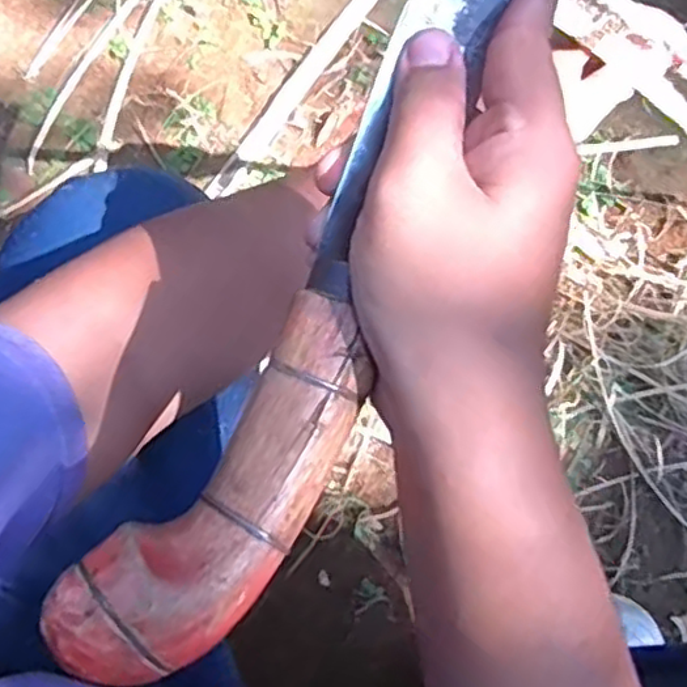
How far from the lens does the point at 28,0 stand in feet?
3.111

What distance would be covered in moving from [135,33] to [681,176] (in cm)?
69.4

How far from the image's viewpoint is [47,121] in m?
0.917

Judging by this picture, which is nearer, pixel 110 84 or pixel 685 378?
pixel 685 378

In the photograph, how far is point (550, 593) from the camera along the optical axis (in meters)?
0.220

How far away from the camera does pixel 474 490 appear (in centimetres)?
22.0

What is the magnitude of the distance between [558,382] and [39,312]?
63.0cm

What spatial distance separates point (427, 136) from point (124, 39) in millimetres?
843

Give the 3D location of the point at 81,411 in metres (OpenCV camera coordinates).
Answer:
(-0.105, 0.026, 0.314)

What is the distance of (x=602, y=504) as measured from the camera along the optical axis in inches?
32.39

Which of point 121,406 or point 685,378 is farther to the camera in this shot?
point 685,378

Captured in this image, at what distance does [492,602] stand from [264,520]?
0.219 feet

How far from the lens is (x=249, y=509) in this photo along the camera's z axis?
0.234 metres

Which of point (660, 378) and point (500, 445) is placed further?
point (660, 378)

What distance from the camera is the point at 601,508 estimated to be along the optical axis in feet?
2.697

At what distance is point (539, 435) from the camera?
0.224 meters

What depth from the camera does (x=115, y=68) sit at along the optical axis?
0.935 metres

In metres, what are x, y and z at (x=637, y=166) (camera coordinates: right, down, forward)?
(0.348, -0.211, 0.914)

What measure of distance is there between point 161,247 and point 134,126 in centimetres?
64.5

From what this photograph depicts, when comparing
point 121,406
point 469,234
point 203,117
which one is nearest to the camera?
point 469,234

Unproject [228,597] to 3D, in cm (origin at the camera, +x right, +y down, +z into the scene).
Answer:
(-3.3, 7.1, 23.2)

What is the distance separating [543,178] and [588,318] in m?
0.658

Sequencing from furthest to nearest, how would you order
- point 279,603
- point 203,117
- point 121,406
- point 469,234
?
1. point 203,117
2. point 279,603
3. point 121,406
4. point 469,234
